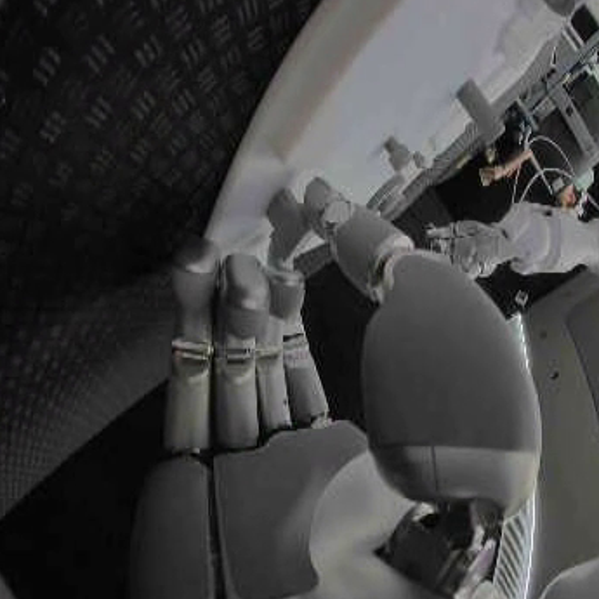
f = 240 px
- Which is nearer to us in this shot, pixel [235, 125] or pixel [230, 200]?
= pixel [235, 125]
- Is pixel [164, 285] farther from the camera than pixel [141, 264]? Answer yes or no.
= yes
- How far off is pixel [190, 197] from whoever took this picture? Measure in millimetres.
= 83
